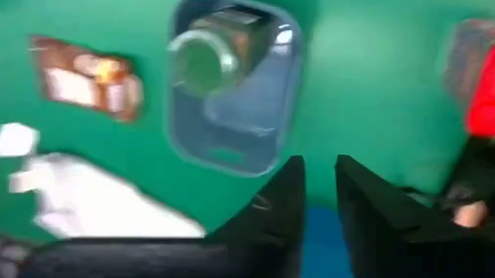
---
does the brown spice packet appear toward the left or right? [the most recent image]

left

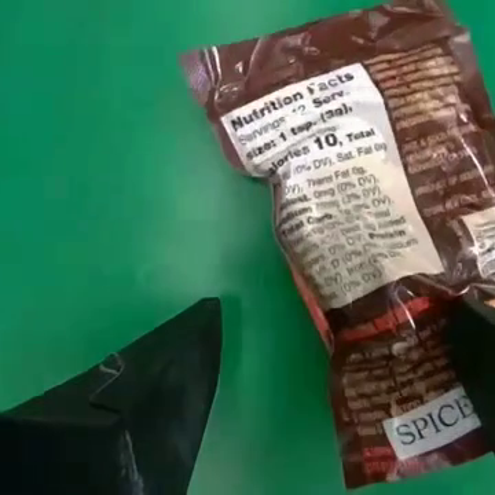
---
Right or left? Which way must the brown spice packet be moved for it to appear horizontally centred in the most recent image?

left

